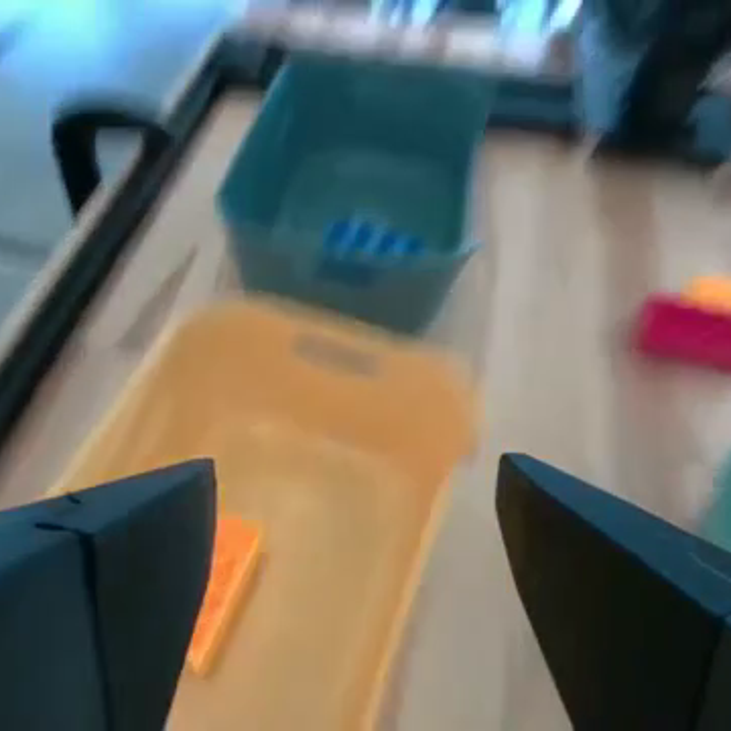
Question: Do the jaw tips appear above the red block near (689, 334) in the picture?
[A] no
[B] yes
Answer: [A] no

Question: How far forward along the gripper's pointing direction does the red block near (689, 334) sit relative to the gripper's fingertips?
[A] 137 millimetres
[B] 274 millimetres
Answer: [B] 274 millimetres

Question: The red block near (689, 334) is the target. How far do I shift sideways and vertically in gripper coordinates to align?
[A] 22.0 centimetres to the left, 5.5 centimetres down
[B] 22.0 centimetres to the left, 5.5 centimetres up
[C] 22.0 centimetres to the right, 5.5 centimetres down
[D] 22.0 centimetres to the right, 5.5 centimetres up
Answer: [C] 22.0 centimetres to the right, 5.5 centimetres down

